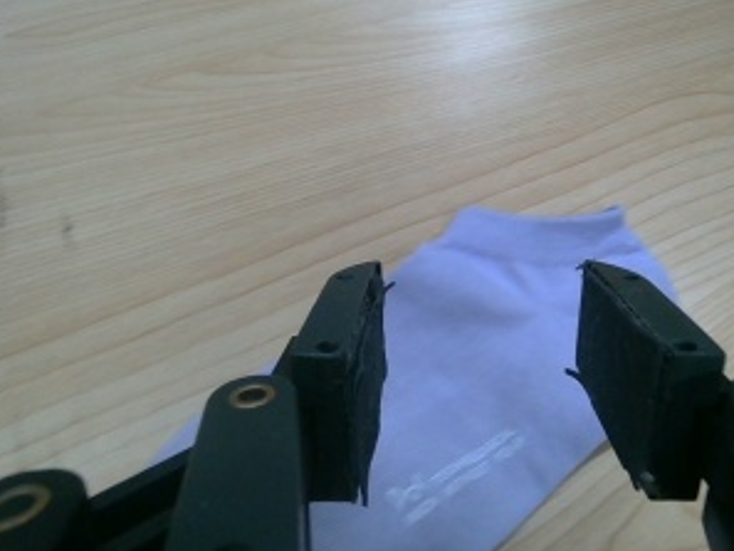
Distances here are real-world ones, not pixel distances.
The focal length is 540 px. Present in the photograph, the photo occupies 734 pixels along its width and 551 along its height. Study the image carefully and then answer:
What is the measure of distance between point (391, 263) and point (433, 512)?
3.27 inches

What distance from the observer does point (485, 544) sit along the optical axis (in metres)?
0.140

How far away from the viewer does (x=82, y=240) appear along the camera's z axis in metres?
0.200

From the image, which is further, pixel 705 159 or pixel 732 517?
pixel 705 159

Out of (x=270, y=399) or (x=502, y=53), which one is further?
(x=502, y=53)

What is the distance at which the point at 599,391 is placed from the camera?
90mm

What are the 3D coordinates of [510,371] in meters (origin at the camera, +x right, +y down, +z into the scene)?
(0.044, 0.030, 0.162)

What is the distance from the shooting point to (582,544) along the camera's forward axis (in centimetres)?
14.1

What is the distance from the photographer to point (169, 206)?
0.206 meters

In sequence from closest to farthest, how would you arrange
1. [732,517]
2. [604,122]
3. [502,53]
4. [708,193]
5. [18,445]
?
[732,517], [18,445], [708,193], [604,122], [502,53]

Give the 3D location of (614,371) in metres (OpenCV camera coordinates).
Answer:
(0.040, 0.016, 0.083)

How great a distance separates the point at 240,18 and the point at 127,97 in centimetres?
6.7

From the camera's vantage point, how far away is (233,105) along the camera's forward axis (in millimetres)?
231

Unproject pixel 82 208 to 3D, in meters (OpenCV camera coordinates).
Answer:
(-0.102, -0.024, 0.207)

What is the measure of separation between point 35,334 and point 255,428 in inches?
5.85

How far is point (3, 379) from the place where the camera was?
17.5cm

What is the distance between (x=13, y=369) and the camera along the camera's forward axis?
177 mm

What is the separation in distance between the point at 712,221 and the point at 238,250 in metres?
0.178

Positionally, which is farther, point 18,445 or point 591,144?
point 591,144

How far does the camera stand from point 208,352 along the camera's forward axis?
17.6 cm

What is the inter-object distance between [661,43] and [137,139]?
24.0 centimetres

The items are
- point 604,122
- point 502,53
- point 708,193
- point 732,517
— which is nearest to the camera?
point 732,517

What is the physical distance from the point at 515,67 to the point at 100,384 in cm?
20.6
